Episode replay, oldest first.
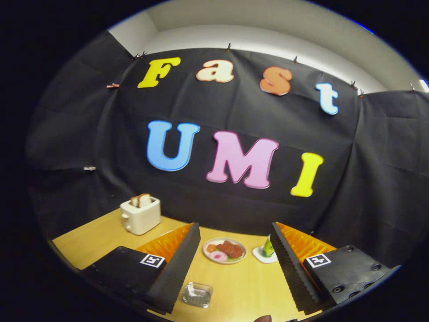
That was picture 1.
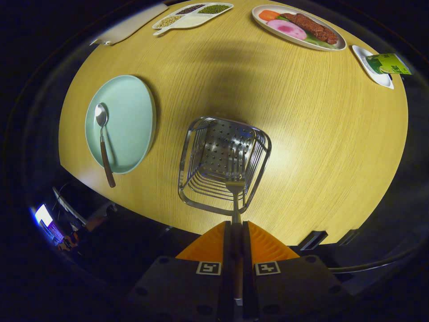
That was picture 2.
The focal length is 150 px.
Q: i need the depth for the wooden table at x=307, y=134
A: 19.3 centimetres
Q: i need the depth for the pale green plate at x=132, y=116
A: 23.4 centimetres
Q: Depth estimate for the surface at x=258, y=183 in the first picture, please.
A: 78.2 centimetres
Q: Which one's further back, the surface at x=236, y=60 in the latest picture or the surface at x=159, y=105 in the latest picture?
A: the surface at x=159, y=105 in the latest picture
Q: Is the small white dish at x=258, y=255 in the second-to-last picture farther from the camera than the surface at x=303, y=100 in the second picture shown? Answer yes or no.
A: yes
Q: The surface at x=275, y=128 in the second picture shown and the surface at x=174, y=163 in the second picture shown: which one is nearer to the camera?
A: the surface at x=275, y=128 in the second picture shown
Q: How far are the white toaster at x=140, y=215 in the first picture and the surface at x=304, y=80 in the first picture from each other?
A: 130.9 centimetres
